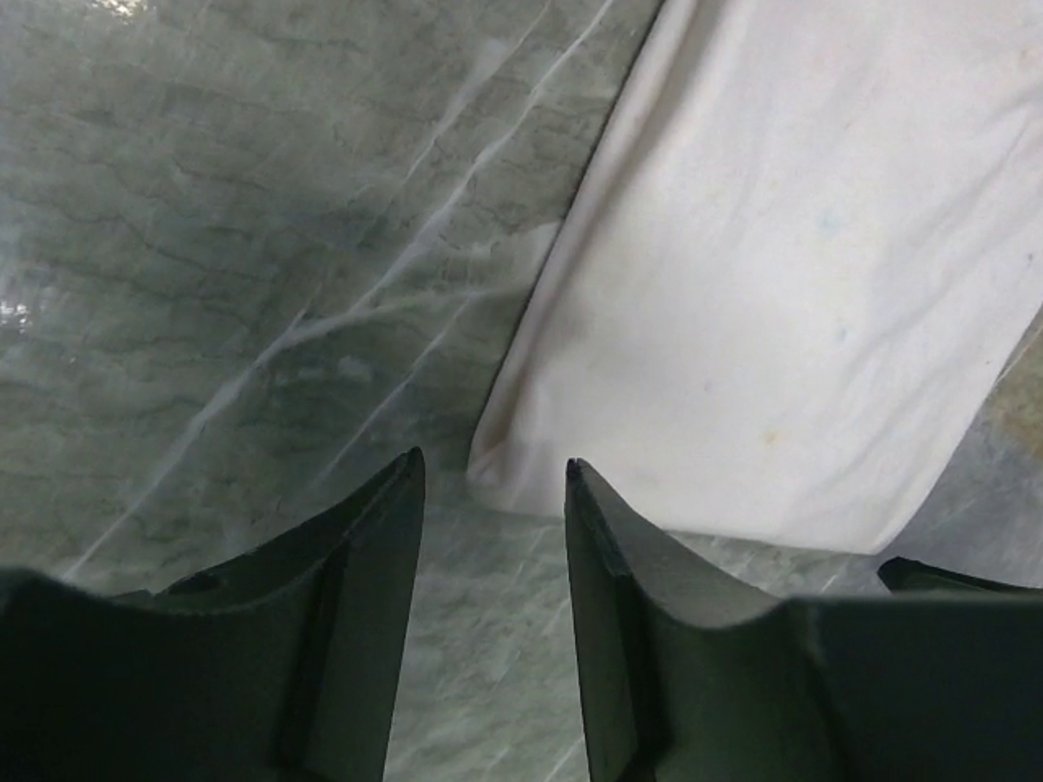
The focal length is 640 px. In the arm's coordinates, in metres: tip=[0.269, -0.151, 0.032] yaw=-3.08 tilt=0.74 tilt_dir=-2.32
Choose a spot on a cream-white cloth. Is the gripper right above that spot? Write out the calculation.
Cream-white cloth: pixel (787, 294)
Going straight down, the gripper lands at: (451, 436)
Offset right in the picture ≈ 0.105 m
Offset up in the picture ≈ 0.029 m
Picture right, in the arm's axes = (cos(yaw), sin(yaw)) = (cos(-3.08), sin(-3.08)) = (-0.998, -0.062)
Picture up, in the arm's axes = (-sin(yaw), cos(yaw)) = (0.062, -0.998)
Move = offset right · picture right + offset up · picture up = 0.105 · (-0.998, -0.062) + 0.029 · (0.062, -0.998) = (-0.103, -0.035) m
Target = tip + move = (0.269, -0.151) + (-0.103, -0.035) = (0.166, -0.186) m
Distance to move = √((-0.103)² + (-0.035)²) = 0.109 m
Lined up (within 0.02 m)? 0.109 ≥ 0.02, so no
